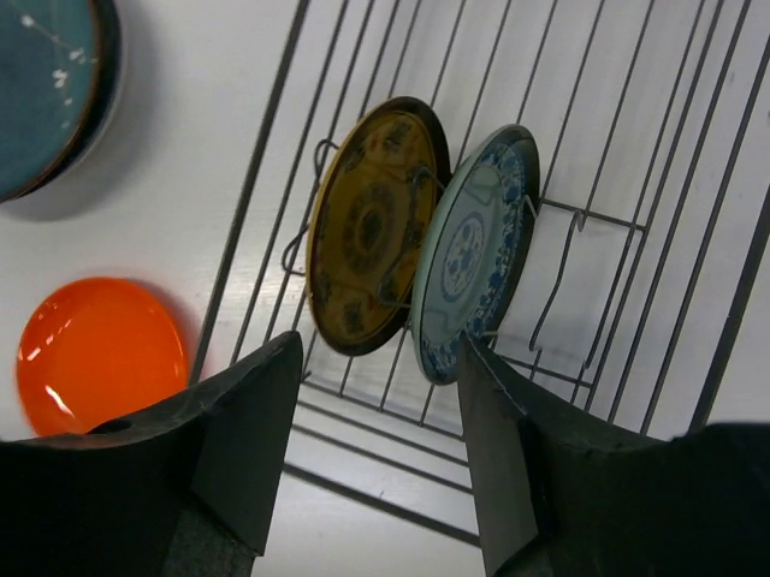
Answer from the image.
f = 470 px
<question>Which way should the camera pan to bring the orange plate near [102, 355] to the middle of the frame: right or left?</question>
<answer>Left</answer>
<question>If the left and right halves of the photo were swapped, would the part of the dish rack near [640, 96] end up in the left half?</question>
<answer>Yes</answer>
